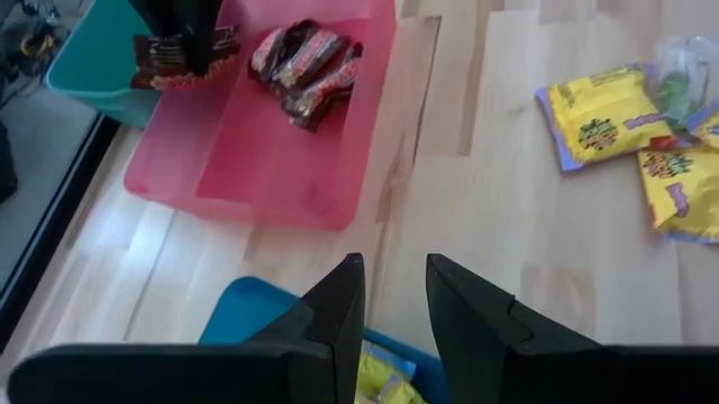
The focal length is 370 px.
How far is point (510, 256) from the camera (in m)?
0.250
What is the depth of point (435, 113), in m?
0.311
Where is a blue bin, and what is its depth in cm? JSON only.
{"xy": [93, 67], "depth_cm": 39.6}
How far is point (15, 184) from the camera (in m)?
1.873
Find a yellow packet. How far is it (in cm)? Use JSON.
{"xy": [680, 173], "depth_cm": 22.5}
